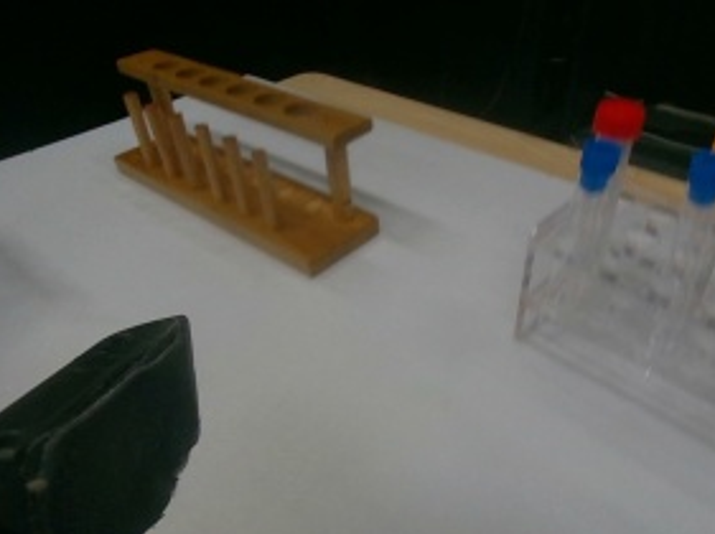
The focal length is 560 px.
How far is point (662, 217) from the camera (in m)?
0.28
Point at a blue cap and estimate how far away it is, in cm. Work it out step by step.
Location: (711, 164)
Opposite edges: (703, 203), (713, 153)
Size in the image = √((713 - 703)² + (203 - 153)²) = 51 px
Physical size ≈ 2.1 cm
Distance from the camera = focal length · physical size / size in the image = 560 · 2.1 / 51 = 23.1 cm
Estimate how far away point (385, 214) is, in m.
0.42
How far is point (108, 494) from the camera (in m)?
0.07
